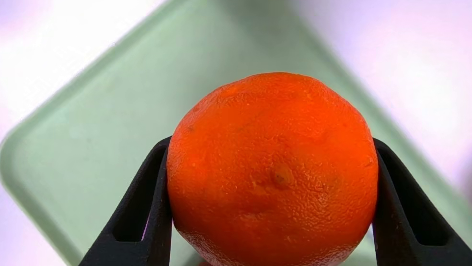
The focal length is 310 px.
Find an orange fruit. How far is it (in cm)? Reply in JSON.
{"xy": [272, 162], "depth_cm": 8.0}
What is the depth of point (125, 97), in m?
0.261
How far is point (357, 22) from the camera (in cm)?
27.1
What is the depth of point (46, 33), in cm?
26.5
